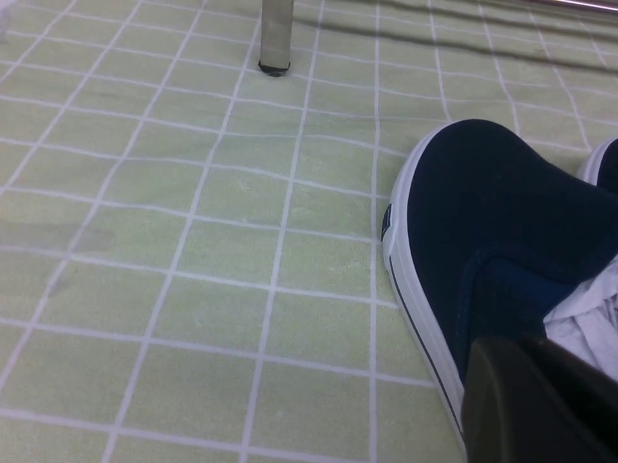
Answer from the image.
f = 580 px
[request] Estimate the distance from the camera to the spot at <580, 326>. (in centimeters) Roughly is fine.
[reply] 22
[request] Looking at this photo, is the spot at <67, 169> farther from the camera than the spot at <450, 370>? (yes/no)
[reply] yes
[request] Between the spot at <611, 322> and the spot at <577, 166>, which is nearer the lens?
[reply] spot at <611, 322>
[request] Is the spot at <292, 161> less than 16 centimeters away from where the picture was taken? (yes/no)
[reply] no
[request] need distance the spot at <606, 123> to the spot at <580, 326>
(in centimeters) Roughly is fine.
[reply] 25
